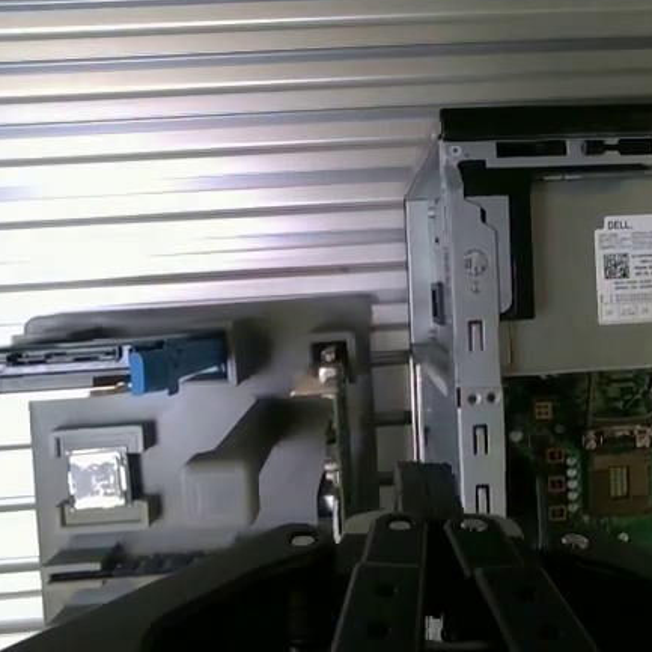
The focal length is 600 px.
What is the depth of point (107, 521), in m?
0.366
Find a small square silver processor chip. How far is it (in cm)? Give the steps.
Pixel: (100, 479)
Edges: (67, 480), (128, 477)
Apparent size = √((128 - 67)² + (480 - 477)²) = 61 px
True size ≈ 3.6 cm
Depth = focal length · true size / apparent size = 600 · 3.6 / 61 = 35.4 cm
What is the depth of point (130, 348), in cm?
23.1
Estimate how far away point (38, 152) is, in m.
0.376
